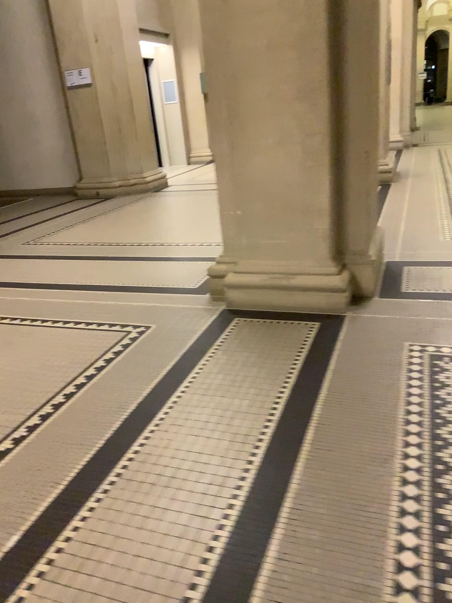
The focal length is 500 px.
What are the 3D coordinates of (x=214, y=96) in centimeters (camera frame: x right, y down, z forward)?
(-6, -109, 275)

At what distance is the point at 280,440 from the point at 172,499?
44 cm

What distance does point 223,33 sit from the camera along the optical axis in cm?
257

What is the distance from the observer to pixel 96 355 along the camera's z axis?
8.34ft

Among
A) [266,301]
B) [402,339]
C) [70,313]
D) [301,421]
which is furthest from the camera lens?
[70,313]

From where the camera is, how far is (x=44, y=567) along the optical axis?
1.35 metres

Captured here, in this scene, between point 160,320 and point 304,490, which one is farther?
point 160,320

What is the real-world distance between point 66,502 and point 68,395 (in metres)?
0.68

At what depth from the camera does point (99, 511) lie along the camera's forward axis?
1.52 metres

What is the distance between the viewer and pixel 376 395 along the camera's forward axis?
77.3 inches

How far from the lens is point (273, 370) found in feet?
7.34

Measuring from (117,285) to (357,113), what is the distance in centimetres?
197

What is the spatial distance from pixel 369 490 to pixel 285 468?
27 centimetres

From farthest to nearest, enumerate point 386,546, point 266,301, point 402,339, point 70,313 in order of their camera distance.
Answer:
1. point 70,313
2. point 266,301
3. point 402,339
4. point 386,546

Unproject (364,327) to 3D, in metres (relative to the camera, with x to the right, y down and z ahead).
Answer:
(0.71, 0.17, 2.55)

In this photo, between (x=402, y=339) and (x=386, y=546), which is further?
(x=402, y=339)

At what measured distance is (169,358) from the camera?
245 cm

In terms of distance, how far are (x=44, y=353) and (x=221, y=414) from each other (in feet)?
3.84

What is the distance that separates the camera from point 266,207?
109 inches

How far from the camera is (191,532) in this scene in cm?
141

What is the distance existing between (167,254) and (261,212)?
1557mm

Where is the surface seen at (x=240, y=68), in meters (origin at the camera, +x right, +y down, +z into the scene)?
(0.08, -1.16, 2.55)
